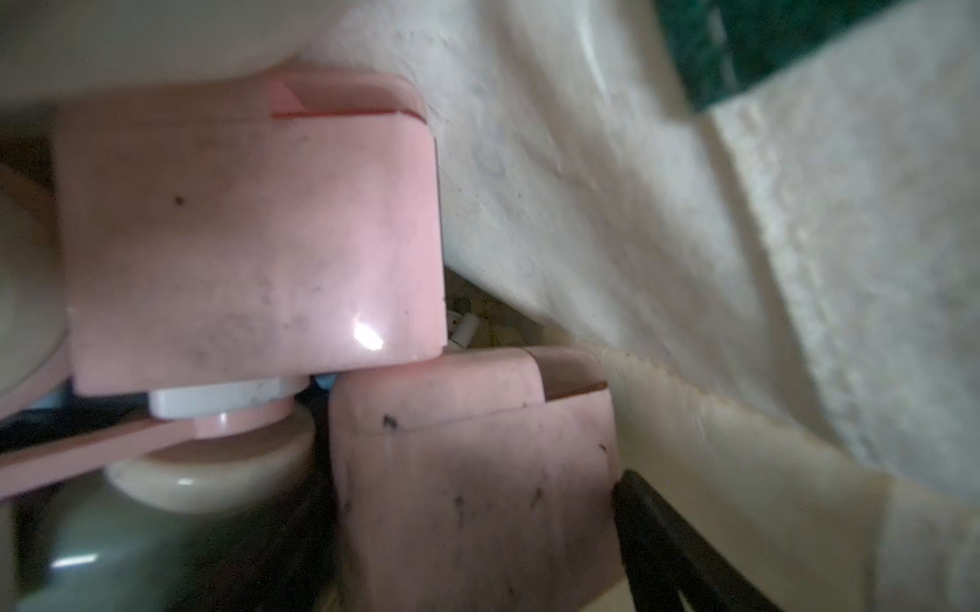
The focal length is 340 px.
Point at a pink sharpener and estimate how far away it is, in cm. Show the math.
Pixel: (473, 478)
Edge pixels: (336, 486), (619, 477)
Size in the image = √((619 − 336)² + (486 − 477)²) = 283 px
True size ≈ 7.2 cm
Distance from the camera = focal length × true size / size in the image = 340 × 7.2 / 283 = 8.7 cm
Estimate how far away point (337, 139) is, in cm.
7.5
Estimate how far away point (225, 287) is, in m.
0.070
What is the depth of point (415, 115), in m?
0.078
